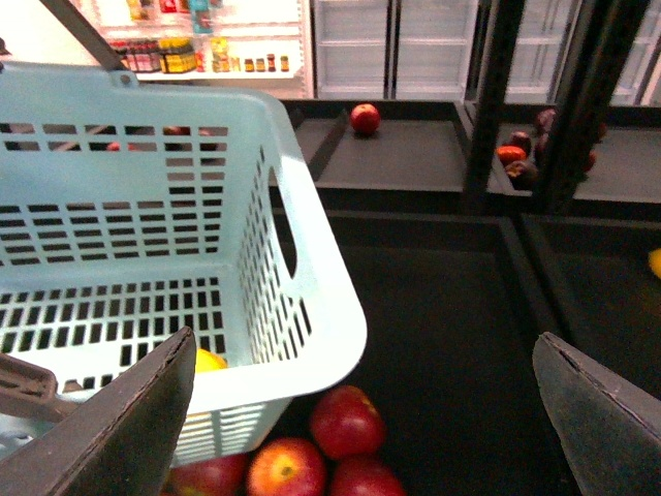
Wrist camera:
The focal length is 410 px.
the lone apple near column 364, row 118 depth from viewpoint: 1.3 m
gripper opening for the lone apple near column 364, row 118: 0.1 m
